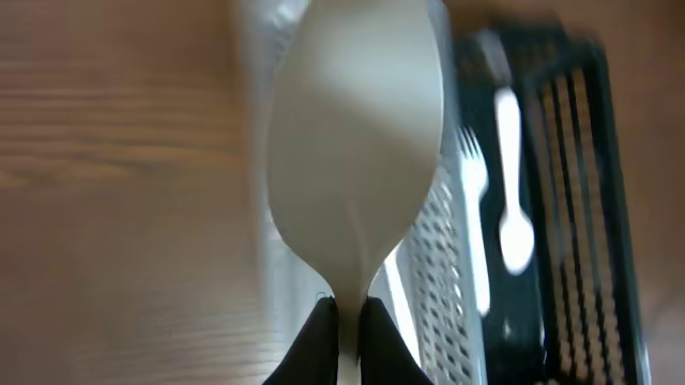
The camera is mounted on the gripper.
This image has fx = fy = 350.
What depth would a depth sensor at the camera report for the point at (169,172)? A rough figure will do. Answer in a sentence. The depth is 11 inches.
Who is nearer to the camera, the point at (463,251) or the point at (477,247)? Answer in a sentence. It looks like the point at (463,251) is nearer.
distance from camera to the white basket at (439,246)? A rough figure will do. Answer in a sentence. The camera is 10 inches from the white basket at (439,246).
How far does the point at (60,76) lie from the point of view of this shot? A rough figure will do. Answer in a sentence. It's about 10 inches away.
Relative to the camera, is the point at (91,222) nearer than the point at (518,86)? yes
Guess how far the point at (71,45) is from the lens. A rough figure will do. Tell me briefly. About 11 inches.
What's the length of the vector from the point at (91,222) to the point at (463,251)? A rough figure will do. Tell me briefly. Around 11 inches.
